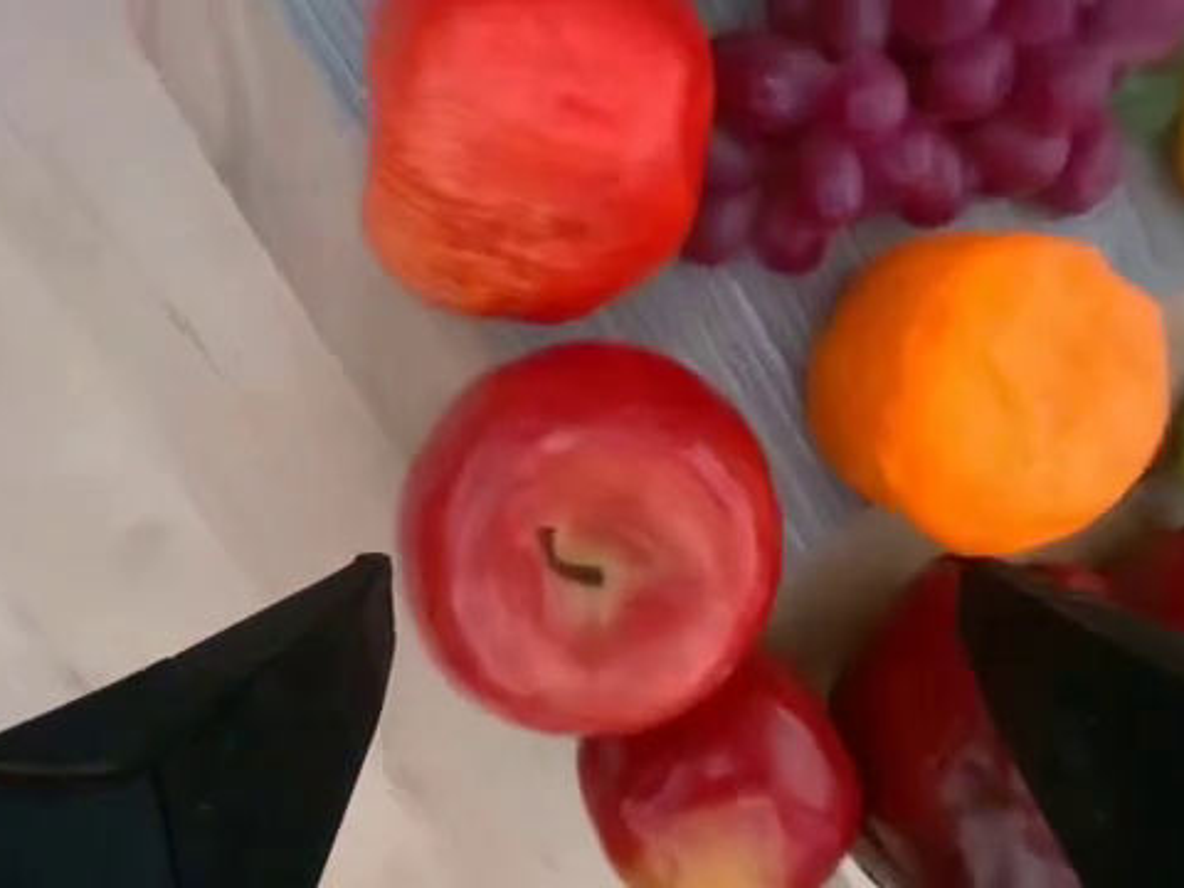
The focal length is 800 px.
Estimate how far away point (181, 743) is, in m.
0.061
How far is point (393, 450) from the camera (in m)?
0.196
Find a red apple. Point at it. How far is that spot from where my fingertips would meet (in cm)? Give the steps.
Where the fingertips would meet: at (692, 583), depth ≈ 10.9 cm
Red apple: at (588, 536), depth ≈ 13.6 cm
Forward = object depth − fingertip depth = 13.6 − 10.9 = 2.7 cm
Right of the fingertips ≈ -1.5 cm
Down from the fingertips ≈ -0.3 cm
Total distance = √(forward² + right² + down²) = √(2.7² + (-1.5)² + (-0.3)²) = 3.1 cm
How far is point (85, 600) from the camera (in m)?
0.187
